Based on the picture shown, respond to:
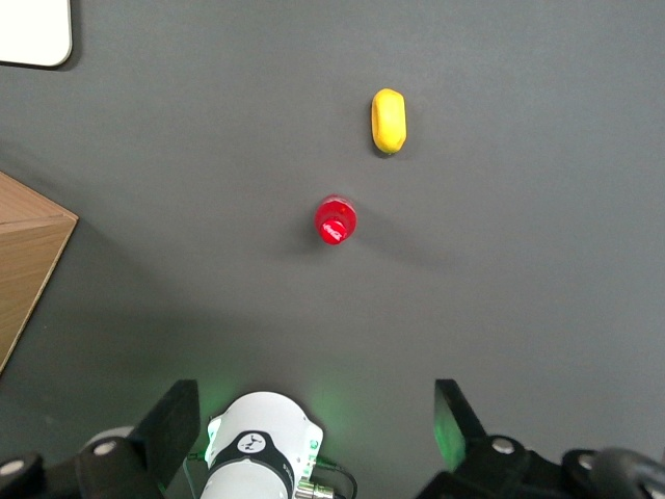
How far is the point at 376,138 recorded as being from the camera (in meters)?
0.543

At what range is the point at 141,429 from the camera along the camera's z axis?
108mm

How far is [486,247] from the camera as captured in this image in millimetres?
607

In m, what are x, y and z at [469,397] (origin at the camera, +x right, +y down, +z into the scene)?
(0.218, 0.245, 0.660)

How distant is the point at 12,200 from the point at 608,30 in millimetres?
838

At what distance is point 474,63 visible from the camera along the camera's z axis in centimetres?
55.2

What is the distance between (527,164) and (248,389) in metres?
0.556

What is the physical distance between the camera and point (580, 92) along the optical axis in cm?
56.0

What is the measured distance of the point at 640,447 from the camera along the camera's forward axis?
682mm

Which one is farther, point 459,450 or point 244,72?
point 244,72

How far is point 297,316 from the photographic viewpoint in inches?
24.79

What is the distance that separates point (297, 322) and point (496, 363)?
1.077 ft

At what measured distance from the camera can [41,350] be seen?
64.1 centimetres

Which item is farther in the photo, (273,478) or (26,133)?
(26,133)

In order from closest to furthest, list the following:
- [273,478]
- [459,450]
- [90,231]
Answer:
[459,450], [273,478], [90,231]

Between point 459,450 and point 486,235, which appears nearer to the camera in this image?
point 459,450

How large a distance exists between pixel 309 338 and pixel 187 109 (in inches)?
15.17

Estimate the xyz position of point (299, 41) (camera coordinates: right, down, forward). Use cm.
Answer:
(-5.2, -28.6, 54.6)

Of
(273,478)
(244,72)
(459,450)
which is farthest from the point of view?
(244,72)

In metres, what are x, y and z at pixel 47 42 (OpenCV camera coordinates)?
(-0.398, -0.284, 0.544)

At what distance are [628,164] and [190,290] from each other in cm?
68.2

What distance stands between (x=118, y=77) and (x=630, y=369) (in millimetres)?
905

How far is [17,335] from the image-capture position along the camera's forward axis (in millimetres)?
615
